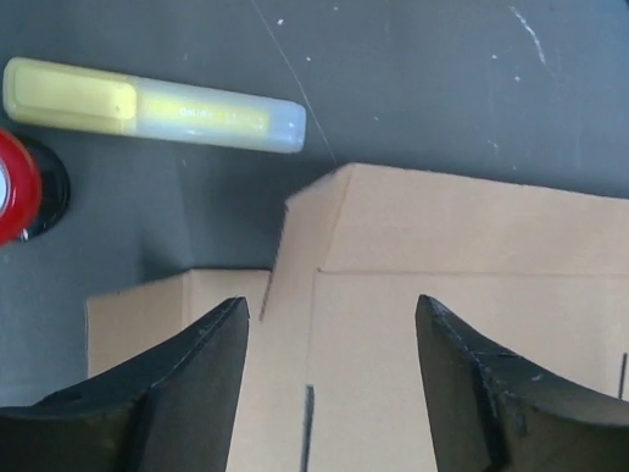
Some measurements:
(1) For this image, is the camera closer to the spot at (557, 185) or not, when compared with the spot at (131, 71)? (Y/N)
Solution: N
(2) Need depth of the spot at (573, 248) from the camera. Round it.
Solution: 12 inches
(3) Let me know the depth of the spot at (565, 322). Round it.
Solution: 12 inches
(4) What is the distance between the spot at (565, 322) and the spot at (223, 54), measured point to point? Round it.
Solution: 11 inches
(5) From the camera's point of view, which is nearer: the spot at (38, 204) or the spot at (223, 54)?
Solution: the spot at (38, 204)
